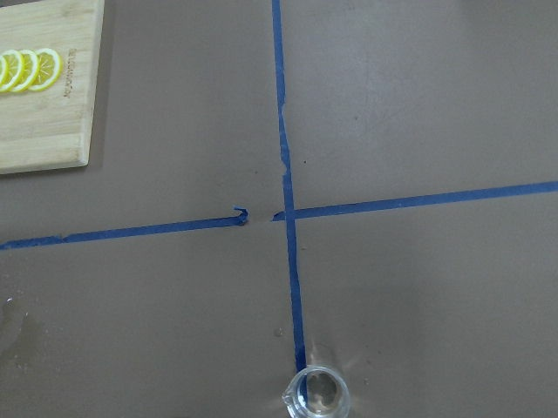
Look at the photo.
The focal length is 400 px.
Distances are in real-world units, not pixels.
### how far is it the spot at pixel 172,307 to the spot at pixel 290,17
36.6 centimetres

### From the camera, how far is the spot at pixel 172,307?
42.3 centimetres

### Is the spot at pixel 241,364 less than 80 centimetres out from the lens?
yep

